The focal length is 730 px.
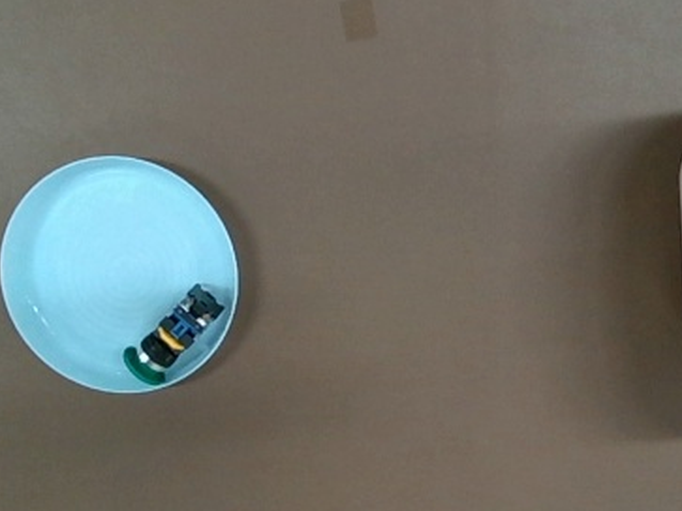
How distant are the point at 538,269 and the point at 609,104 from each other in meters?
0.136

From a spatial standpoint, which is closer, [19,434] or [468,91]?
[468,91]

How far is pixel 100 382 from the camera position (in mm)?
586

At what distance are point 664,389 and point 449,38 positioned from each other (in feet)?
1.060

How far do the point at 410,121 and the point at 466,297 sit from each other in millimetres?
144

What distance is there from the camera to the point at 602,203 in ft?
1.801

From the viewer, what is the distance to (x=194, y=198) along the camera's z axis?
566 millimetres

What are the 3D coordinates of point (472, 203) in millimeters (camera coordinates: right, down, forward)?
(102, -40, 557)

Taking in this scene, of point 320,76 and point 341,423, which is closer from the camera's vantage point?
point 320,76

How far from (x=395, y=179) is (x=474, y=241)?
0.078 meters

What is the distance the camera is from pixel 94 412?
1.993 feet

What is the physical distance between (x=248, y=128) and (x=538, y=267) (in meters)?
0.248

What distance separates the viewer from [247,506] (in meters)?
0.608

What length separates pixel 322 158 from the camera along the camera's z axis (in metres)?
0.563

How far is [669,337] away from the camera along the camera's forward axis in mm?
559

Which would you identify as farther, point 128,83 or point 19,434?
point 19,434

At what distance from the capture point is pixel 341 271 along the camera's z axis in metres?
0.574

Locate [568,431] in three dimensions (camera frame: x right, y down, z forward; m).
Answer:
(0.184, 0.142, 0.576)

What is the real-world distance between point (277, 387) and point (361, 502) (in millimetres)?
120

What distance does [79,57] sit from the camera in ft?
1.862

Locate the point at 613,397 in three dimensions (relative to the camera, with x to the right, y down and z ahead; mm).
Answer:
(218, 114, 570)
